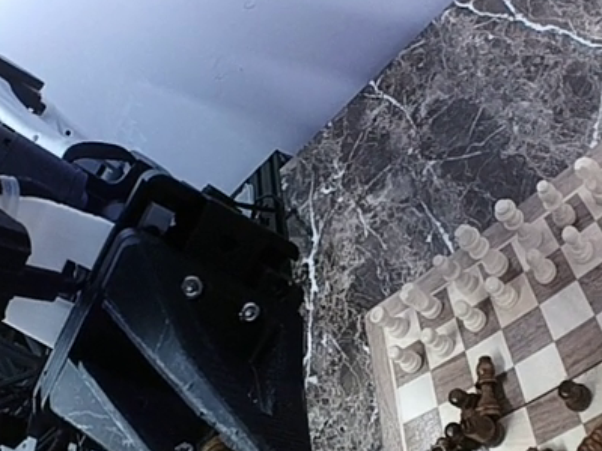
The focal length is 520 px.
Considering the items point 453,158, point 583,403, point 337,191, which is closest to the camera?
point 583,403

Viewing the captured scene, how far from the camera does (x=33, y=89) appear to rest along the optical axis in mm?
444

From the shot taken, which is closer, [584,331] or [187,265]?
[187,265]

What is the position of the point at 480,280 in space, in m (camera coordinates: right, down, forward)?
(0.133, 0.040, 0.364)

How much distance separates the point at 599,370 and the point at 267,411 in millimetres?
232

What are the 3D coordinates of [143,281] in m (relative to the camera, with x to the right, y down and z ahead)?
(-0.042, 0.015, 0.134)

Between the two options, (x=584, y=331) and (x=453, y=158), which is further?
(x=453, y=158)

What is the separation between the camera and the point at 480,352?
0.332 m

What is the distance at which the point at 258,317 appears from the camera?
15.9cm

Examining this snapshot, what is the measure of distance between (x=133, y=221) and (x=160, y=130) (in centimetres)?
63.8

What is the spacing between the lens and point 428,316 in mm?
377

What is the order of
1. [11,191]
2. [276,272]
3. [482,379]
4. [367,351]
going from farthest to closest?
[367,351], [482,379], [276,272], [11,191]

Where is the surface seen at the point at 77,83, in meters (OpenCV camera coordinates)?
(-0.328, -0.214, 0.697)

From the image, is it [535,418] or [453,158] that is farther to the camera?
[453,158]

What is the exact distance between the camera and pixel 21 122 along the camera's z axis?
1.064 feet

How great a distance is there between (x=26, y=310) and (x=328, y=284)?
1.322 ft

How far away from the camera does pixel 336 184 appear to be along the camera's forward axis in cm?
62.7

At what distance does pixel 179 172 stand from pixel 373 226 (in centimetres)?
41.0

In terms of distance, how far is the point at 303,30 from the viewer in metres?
0.687

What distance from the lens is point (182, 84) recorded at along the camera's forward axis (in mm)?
723

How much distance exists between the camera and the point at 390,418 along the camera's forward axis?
35.9cm

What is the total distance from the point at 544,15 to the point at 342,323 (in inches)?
15.01

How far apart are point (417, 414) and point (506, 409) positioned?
2.78 inches
